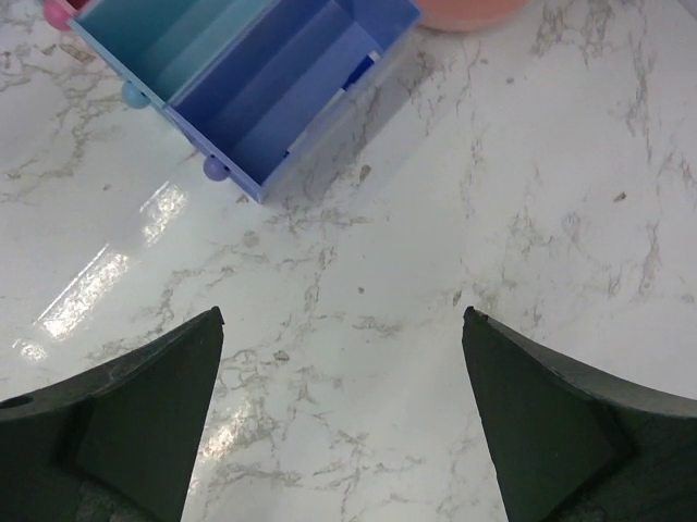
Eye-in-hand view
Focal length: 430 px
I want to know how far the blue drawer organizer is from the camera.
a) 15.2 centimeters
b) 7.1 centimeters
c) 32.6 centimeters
c) 32.6 centimeters
